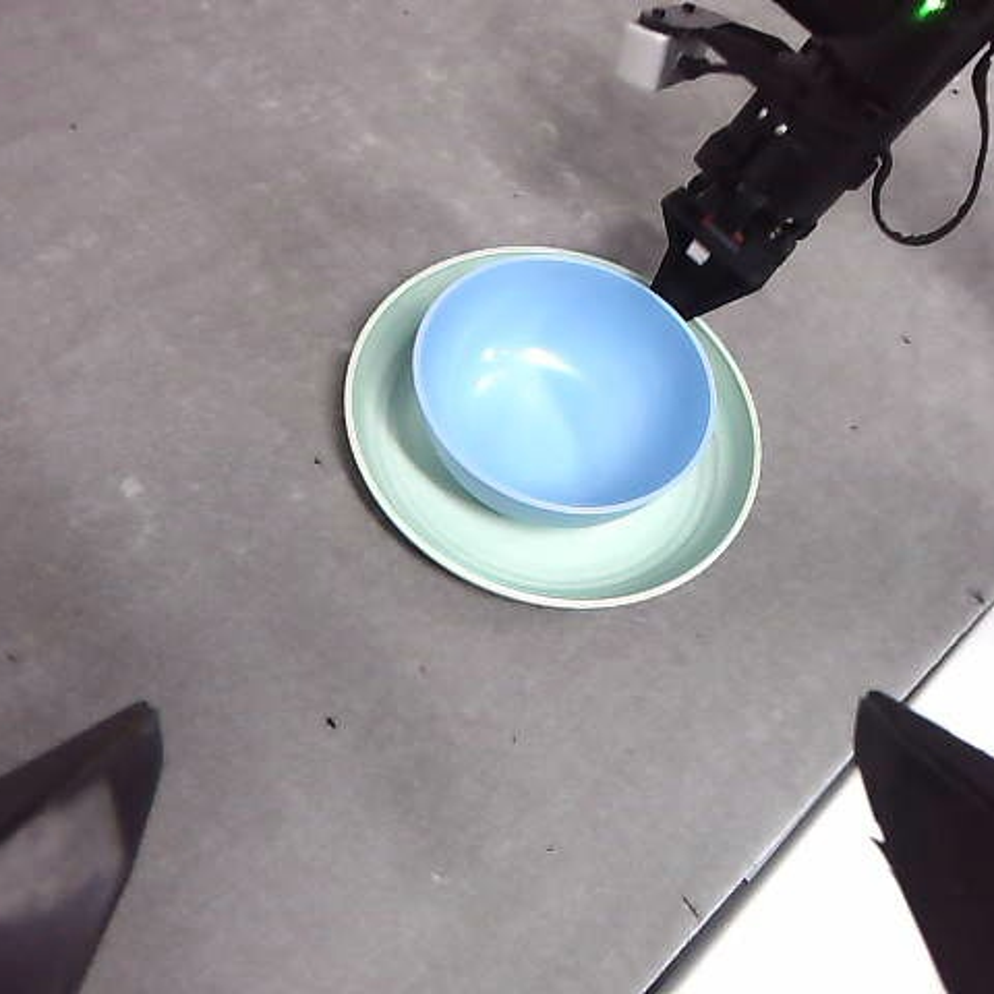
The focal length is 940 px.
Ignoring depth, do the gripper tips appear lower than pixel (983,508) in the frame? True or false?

True.

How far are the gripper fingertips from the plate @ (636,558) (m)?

0.32 meters, roughly.

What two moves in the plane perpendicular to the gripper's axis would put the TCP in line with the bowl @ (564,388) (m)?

Aligning the claw with the bowl @ (564,388) in the end effector's frame takes 0.03 meters to the right and 0.04 meters down.

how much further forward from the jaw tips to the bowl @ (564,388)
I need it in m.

0.36 meters or so.

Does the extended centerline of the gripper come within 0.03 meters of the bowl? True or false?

false

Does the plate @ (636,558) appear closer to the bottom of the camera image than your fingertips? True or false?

False.

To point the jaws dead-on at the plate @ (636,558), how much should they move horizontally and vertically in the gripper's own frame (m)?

You'd move 0.06 meters to the right and 0.11 meters down.

